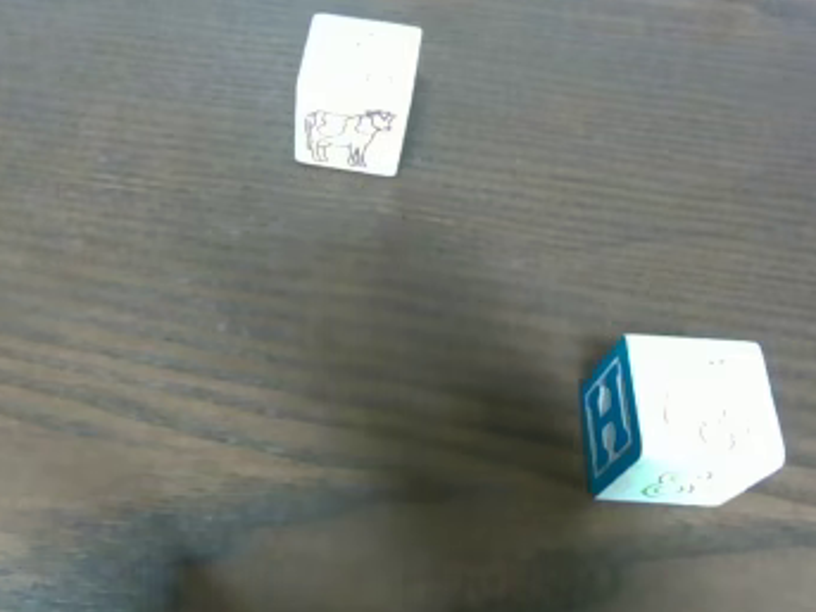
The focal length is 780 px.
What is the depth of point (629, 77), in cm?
24.9
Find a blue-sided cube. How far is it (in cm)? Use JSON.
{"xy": [607, 398], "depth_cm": 17.9}
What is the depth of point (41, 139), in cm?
23.1
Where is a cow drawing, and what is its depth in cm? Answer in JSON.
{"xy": [331, 129], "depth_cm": 21.4}
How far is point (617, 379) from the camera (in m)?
0.175
